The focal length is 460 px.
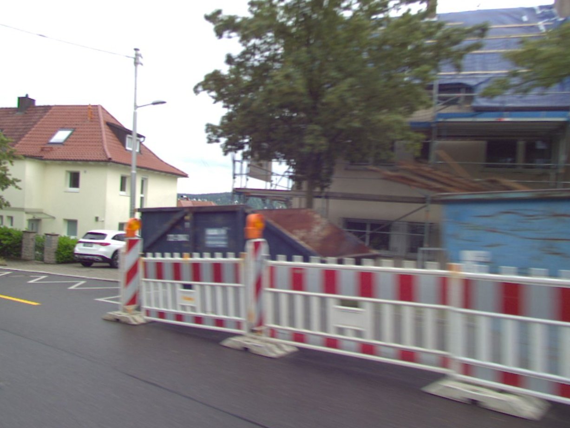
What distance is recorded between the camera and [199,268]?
6.03 m

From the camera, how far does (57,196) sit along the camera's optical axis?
2627 centimetres

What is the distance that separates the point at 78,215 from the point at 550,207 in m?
22.9

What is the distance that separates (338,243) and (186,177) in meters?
26.6

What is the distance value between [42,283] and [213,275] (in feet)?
26.0

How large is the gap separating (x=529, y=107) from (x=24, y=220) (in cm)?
2486

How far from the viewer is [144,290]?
10.6m

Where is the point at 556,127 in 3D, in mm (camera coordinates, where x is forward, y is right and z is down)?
(12290, 6942, -2147)

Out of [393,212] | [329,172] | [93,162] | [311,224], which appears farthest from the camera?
[93,162]

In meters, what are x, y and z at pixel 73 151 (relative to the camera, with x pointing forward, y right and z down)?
(26.66, -12.47, -3.57)

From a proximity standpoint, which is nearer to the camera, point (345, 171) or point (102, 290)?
point (102, 290)

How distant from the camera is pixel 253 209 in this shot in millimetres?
6532

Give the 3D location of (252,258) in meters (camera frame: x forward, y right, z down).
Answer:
(5.41, -0.39, 0.51)

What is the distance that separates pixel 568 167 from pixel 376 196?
5.46 m

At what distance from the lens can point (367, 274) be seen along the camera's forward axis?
15.0 ft

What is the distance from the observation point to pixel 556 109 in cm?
1294

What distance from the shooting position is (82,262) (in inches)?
788

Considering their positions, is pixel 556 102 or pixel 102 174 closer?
pixel 556 102

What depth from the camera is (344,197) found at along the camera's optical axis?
14.3m

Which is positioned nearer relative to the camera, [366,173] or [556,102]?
[556,102]

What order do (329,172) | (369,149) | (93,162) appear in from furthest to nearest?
(93,162) > (369,149) > (329,172)

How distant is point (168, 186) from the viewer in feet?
104

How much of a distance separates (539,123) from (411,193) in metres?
4.21
